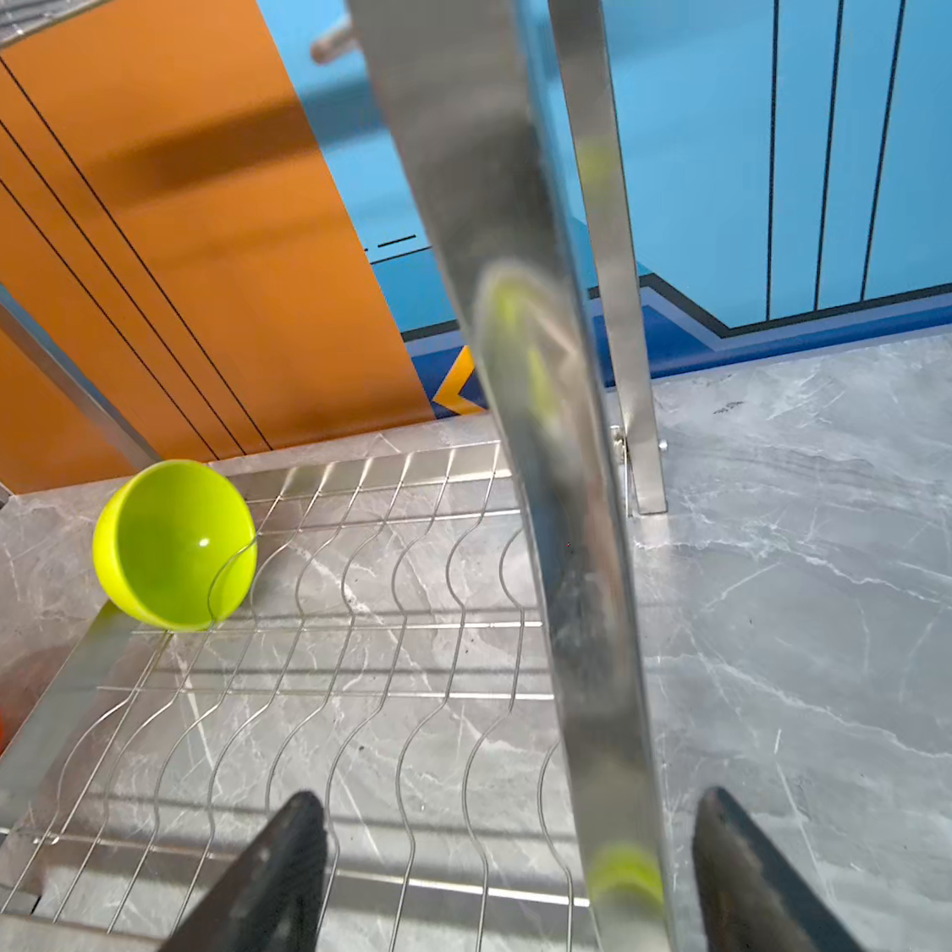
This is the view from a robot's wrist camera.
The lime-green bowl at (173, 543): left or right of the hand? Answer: Left.
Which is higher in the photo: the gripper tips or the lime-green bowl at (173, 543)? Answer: The lime-green bowl at (173, 543).
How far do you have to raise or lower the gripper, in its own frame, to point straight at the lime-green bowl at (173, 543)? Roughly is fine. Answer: Down: 5 in.
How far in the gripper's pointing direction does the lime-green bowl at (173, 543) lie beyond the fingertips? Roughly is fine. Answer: 12 in.
